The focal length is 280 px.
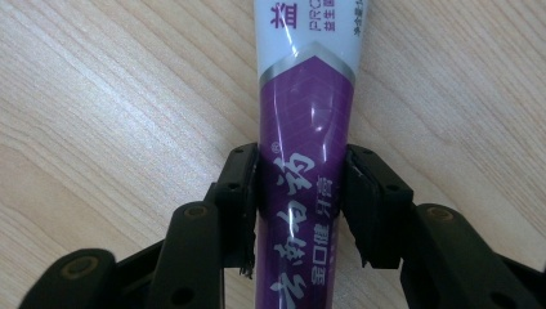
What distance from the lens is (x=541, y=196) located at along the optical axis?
0.120m

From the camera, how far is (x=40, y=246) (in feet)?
0.393

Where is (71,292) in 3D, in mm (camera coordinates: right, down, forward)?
(-36, 25, 49)

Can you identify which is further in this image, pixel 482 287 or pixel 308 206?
pixel 308 206

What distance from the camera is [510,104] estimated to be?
112 mm

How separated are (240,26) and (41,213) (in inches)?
4.43

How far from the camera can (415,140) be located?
114mm

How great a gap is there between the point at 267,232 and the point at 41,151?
3.88 inches

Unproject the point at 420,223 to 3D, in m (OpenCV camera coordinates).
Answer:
(0.035, 0.016, 0.065)

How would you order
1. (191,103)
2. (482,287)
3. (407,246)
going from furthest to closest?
(191,103)
(407,246)
(482,287)

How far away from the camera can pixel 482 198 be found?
4.69 inches

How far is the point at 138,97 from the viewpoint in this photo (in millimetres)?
108

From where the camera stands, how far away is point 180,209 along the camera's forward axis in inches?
2.75

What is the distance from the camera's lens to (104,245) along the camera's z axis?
0.395ft

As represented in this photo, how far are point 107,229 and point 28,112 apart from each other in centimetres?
5.6

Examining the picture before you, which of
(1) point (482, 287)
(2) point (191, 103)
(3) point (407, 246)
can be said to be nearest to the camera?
(1) point (482, 287)

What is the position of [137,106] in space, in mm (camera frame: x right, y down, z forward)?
(-53, -19, 109)

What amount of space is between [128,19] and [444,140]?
0.434ft

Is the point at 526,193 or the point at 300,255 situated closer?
the point at 300,255

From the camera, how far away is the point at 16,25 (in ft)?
0.335

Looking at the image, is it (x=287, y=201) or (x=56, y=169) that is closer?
(x=287, y=201)

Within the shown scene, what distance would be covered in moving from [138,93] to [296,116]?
68mm

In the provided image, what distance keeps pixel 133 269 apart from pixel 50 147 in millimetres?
81
